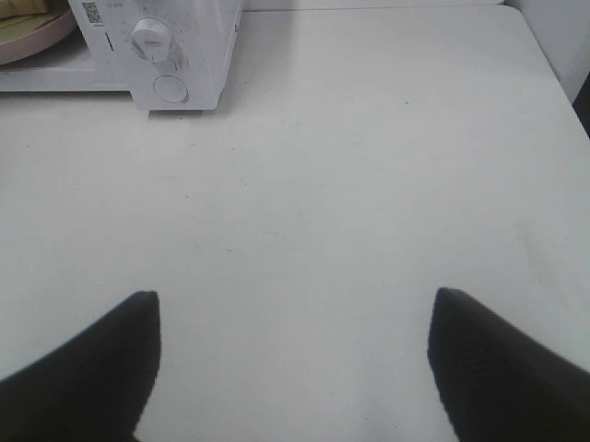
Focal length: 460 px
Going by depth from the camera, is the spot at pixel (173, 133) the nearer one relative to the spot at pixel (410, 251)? no
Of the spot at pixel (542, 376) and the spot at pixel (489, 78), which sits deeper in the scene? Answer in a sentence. Between the spot at pixel (542, 376) and the spot at pixel (489, 78), the greater distance from the camera belongs to the spot at pixel (489, 78).
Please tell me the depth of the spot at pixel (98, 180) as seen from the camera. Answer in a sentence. The scene depth at the spot at pixel (98, 180) is 19.0 in.
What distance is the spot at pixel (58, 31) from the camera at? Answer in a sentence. The spot at pixel (58, 31) is at a depth of 20.7 in.
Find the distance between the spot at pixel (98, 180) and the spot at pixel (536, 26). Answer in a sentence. distance from the spot at pixel (98, 180) to the spot at pixel (536, 26) is roughly 23.0 in
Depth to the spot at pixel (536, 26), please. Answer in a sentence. From the viewpoint of this photo, the spot at pixel (536, 26) is 24.4 in away.
